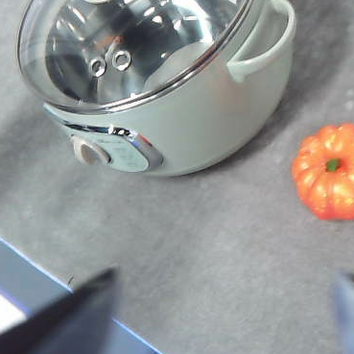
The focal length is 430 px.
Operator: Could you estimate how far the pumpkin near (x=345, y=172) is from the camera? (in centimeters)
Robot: 33.2 cm
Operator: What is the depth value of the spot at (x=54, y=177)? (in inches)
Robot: 21.3 in
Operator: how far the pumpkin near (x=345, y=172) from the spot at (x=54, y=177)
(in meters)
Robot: 0.348 m
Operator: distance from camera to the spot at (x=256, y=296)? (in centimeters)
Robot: 37.1 cm
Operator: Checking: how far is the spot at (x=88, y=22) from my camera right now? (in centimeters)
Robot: 49.4 cm
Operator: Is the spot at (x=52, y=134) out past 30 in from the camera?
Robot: no
